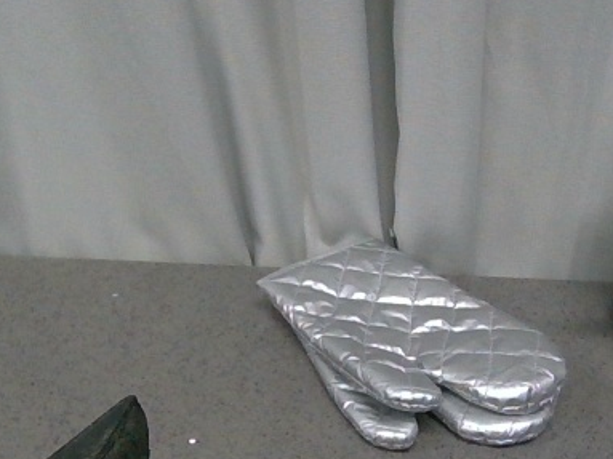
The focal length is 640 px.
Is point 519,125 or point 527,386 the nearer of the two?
point 527,386

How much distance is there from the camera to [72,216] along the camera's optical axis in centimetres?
70.1

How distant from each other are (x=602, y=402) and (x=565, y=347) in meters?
0.075

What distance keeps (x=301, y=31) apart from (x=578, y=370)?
0.382m

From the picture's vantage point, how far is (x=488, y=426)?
45.6cm

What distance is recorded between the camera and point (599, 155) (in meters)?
0.596

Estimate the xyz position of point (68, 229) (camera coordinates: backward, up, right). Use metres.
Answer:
(-0.709, -0.001, -0.257)

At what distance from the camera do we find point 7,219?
71.0 cm

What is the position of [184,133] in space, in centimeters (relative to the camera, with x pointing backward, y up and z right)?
(-63.9, 9.2, -11.7)

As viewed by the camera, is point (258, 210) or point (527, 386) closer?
point (527, 386)

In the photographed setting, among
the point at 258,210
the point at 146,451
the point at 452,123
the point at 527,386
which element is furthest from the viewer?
the point at 258,210

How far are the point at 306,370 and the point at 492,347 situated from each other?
0.521 ft

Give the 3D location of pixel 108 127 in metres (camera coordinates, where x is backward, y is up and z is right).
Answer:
(-0.648, 0.098, -0.193)

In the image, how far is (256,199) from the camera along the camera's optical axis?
67.7 centimetres

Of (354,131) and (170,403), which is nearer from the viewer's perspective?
(170,403)

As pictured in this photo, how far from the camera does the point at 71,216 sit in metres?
0.701

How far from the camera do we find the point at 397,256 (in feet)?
2.104

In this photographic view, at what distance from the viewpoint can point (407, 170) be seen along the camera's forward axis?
619 millimetres

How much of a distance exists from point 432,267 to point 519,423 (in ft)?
0.806

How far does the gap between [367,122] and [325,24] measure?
96mm

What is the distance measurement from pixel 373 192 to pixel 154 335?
253 mm

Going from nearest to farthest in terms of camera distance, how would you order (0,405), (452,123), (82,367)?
(0,405)
(82,367)
(452,123)

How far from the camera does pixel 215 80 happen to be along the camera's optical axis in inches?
24.57
